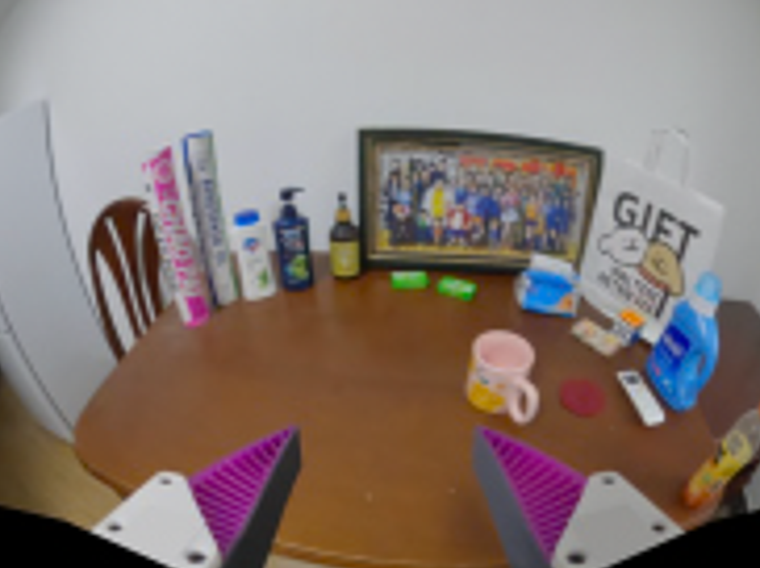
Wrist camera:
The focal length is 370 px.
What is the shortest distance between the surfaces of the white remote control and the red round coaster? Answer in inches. 1.8
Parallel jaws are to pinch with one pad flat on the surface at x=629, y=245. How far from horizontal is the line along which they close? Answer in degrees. 4
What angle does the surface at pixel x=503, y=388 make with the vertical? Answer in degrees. 1
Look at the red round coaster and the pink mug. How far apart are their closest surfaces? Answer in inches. 2.3
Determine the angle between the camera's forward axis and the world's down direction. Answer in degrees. 60
